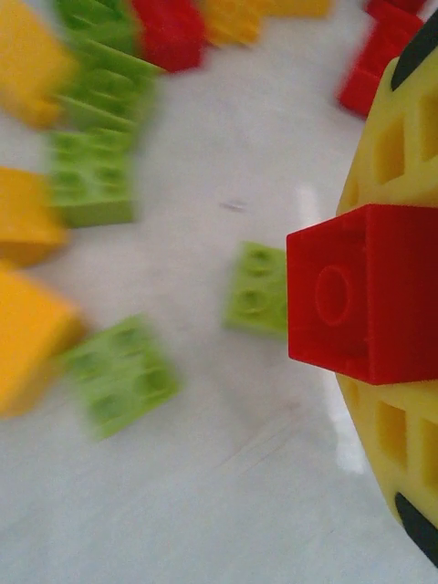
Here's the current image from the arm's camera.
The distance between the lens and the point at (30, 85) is 0.145m.
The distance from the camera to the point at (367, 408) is 0.073m.
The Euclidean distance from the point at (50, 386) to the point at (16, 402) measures 0.021m.
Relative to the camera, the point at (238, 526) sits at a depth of 0.129m.
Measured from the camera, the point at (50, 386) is 0.132m away.
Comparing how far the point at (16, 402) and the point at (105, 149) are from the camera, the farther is the point at (105, 149).
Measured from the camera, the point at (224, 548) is 0.127m away.
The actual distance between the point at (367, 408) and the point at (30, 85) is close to 0.169m.
